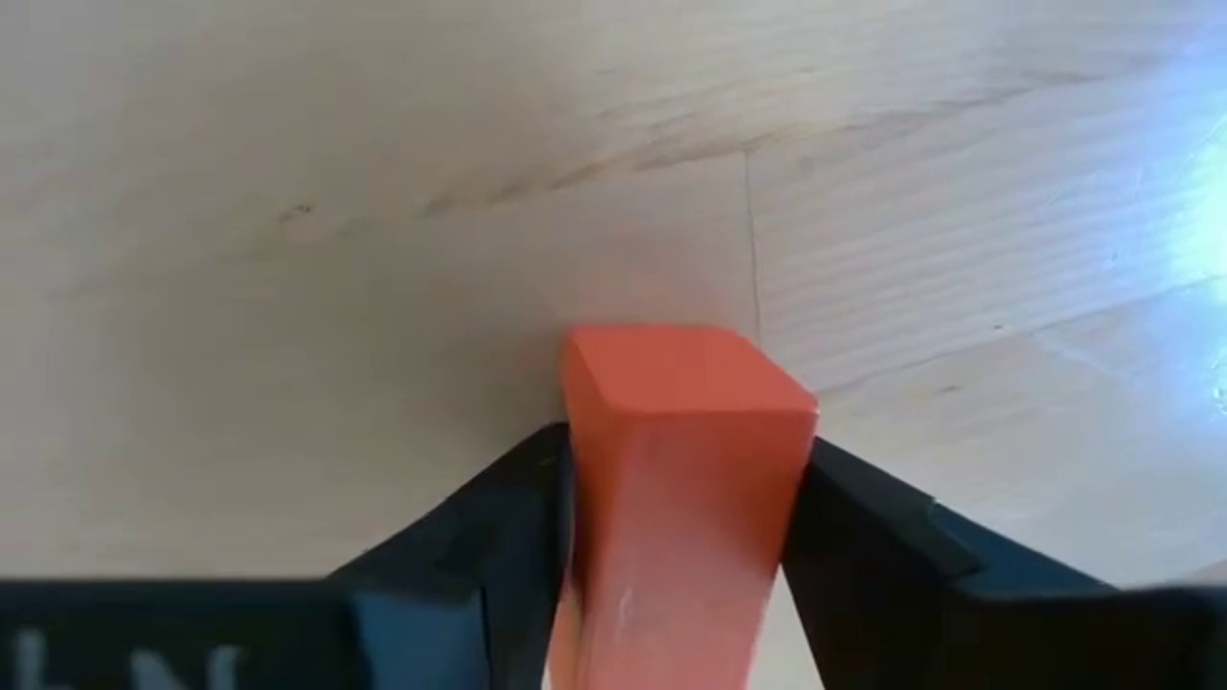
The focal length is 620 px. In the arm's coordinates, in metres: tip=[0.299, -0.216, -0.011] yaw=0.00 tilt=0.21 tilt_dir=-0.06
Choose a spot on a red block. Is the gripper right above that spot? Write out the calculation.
Red block: pixel (675, 482)
Going straight down, the gripper lands at: (670, 447)
Offset right in the picture ≈ -0.008 m
Offset up in the picture ≈ 0.010 m, ignoring height (the point only appears below the landing spot because of the viewpoint)
Picture right, in the arm's axes = (cos(yaw), sin(yaw)) = (cos(0.00), sin(0.00)) = (1.000, 0.000)
Picture up, in the arm's axes = (-sin(yaw), cos(yaw)) = (0.000, 1.000)
Move = offset right × picture right + offset up × picture up = -0.008 × (1.000, 0.000) + 0.010 × (0.000, 1.000) = (-0.008, 0.010) m
New position = tip + move = (0.299, -0.216) + (-0.008, 0.010) = (0.291, -0.206) m
Distance to move = √((-0.008)² + 0.010²) = 0.013 m
Lined up (within 0.02 m)? 0.013 < 0.02, so yes
